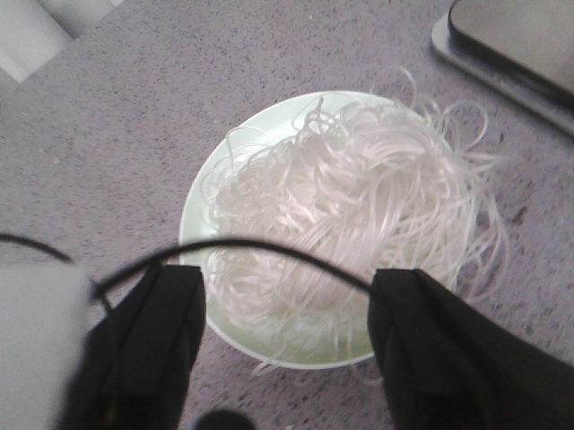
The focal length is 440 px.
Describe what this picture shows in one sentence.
A pale round plate piled with thin, whitish, noodle-like strands sits on a speckled grey surface, with dark gripper fingers and a black cable blurred in the foreground.
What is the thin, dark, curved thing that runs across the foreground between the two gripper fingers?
It looks like a black cable.
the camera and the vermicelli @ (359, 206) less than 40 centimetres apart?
yes
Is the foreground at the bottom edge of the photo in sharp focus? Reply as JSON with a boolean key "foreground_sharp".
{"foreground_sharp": false}
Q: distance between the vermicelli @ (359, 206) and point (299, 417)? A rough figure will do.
13 centimetres
